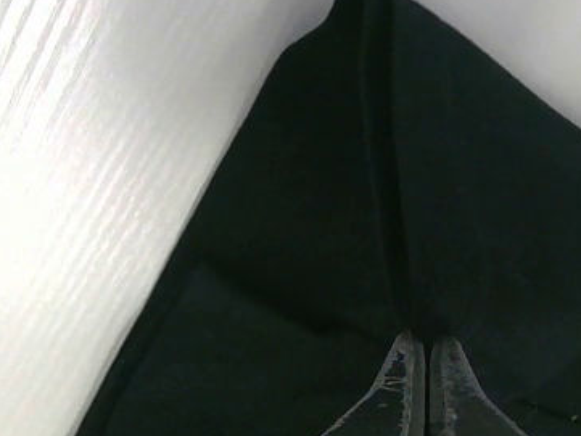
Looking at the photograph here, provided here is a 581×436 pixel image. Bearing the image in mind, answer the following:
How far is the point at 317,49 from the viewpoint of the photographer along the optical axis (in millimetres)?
202

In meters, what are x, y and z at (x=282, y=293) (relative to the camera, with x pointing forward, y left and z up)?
(0.225, 0.002, -0.024)

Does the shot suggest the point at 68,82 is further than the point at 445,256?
No

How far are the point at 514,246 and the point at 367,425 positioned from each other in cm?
15.1

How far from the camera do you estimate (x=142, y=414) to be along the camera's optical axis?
229 mm

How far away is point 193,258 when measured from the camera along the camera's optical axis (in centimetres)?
21.8

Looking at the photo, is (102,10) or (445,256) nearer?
(102,10)

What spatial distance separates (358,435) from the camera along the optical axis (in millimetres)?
89

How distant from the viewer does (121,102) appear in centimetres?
19.9

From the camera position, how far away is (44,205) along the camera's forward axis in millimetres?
205

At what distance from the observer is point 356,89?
20.5 cm

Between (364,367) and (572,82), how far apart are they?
119 millimetres

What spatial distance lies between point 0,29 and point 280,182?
79mm

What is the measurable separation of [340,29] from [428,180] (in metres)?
0.051

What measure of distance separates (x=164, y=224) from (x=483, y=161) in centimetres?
9.9

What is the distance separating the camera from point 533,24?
0.700 feet

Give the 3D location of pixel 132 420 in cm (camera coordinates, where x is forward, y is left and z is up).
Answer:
(23.0, 4.8, -6.4)

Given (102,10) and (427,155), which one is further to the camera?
(427,155)

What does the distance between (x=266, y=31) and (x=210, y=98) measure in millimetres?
24

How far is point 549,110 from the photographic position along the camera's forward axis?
222mm

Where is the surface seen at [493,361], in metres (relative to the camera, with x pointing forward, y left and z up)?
(0.236, -0.072, -0.051)
